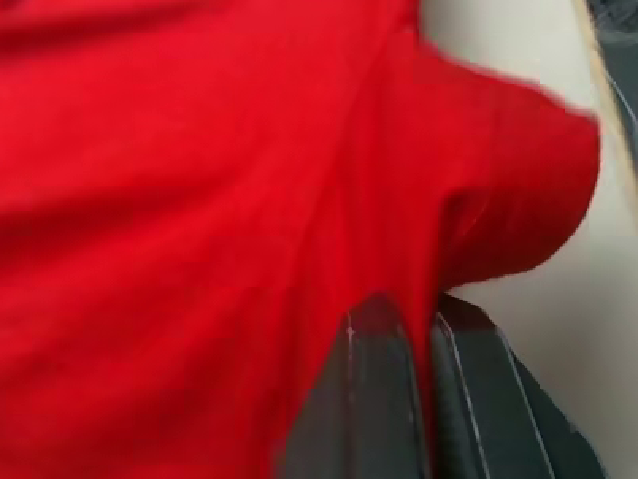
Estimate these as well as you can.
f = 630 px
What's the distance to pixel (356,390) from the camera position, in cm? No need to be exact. It's roughly 7 centimeters from the lens.
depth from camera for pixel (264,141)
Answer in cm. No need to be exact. 18 centimeters or so.
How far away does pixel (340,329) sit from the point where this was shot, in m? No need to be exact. Maybe 0.08 meters.
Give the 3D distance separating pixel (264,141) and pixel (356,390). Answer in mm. Straight line: 126 millimeters.
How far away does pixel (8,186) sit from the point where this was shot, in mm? Around 206 millimeters.
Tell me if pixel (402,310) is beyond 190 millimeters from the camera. no
